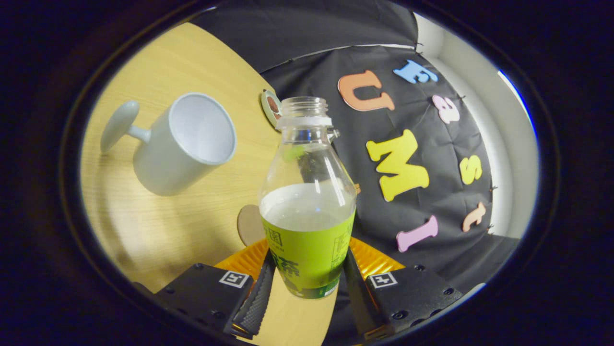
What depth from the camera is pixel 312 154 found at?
0.09 m

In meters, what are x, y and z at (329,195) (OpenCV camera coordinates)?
(0.011, 0.012, 0.088)

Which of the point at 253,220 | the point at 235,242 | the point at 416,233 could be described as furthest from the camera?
the point at 416,233

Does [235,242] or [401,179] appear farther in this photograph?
[401,179]

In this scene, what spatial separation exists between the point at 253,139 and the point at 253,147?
3.4 cm

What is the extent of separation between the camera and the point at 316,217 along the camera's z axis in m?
0.08

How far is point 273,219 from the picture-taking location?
0.09 metres

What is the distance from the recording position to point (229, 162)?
11.09 inches

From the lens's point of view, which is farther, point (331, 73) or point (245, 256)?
point (331, 73)

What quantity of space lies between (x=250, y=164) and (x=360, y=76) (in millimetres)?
846

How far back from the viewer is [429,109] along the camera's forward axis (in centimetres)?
66.2

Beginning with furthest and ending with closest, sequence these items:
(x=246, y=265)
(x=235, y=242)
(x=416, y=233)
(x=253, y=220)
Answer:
(x=416, y=233) → (x=253, y=220) → (x=235, y=242) → (x=246, y=265)

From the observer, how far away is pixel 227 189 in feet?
0.82

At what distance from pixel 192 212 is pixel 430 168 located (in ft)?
3.27

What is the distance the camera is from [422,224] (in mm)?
675

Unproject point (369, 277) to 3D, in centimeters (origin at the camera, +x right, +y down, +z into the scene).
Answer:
(3.5, 6.9, 6.7)

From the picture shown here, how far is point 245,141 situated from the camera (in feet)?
1.23

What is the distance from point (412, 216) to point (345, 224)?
2.728ft

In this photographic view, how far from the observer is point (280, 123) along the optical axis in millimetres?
92

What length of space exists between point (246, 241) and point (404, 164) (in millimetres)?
792

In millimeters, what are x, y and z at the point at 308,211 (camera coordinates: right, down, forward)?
(-1, 23, 84)

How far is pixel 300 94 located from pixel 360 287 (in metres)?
0.90
